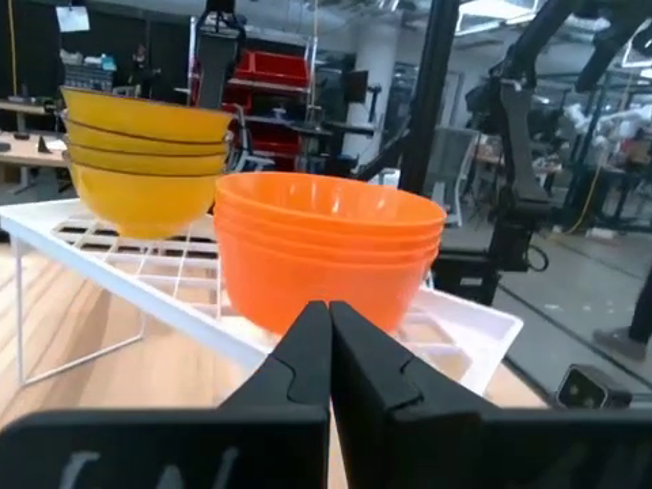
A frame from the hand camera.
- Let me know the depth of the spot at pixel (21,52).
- around 3.77 m
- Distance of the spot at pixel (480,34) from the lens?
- around 4.76 m
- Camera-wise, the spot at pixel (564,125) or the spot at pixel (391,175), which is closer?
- the spot at pixel (391,175)
